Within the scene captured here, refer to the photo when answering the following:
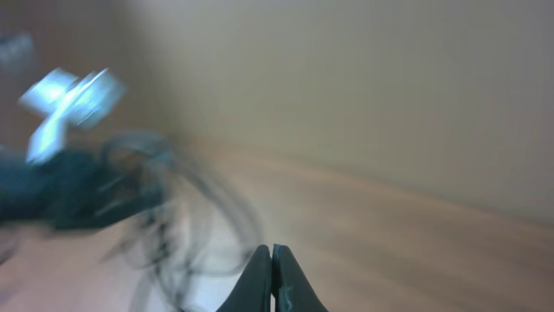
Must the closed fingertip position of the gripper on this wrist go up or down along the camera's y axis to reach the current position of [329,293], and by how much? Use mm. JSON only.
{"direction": "down", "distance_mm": 182}

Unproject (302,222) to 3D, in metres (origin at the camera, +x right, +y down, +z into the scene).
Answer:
(0.059, 0.139, 0.585)

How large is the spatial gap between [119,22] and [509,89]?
1007 mm

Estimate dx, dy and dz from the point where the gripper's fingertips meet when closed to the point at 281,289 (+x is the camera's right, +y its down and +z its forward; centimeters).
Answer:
(0.2, -0.2, -2.7)

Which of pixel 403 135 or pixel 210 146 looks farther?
pixel 210 146

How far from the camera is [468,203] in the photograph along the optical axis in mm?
565

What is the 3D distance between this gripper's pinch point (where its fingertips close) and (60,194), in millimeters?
182

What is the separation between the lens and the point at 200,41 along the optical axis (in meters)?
0.829

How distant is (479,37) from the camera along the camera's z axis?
439 millimetres

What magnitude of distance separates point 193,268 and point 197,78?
2.026 ft

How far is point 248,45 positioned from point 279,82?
12.8 centimetres

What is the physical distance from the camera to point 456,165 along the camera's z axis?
551mm

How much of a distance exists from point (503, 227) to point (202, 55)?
2.767 ft

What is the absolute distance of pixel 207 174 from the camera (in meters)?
0.798

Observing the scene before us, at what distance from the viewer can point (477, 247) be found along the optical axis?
1.561ft

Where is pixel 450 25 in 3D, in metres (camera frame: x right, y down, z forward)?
(0.289, -0.212, 0.455)

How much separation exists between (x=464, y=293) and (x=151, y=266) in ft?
1.740

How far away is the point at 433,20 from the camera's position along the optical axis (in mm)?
466

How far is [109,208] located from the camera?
0.219m

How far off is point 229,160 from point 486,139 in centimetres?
62.7

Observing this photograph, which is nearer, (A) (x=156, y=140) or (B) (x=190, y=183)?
(B) (x=190, y=183)

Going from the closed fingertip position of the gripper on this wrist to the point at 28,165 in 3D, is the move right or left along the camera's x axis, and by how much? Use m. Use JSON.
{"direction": "left", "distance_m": 0.169}

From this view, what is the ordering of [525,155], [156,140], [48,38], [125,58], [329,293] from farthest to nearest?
1. [156,140]
2. [125,58]
3. [48,38]
4. [525,155]
5. [329,293]

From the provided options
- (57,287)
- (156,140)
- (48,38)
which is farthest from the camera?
(156,140)

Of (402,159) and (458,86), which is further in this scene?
(402,159)

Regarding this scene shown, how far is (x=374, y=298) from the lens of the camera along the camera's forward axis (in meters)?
0.424

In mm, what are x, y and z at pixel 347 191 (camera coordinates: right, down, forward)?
(171, 83, 654)
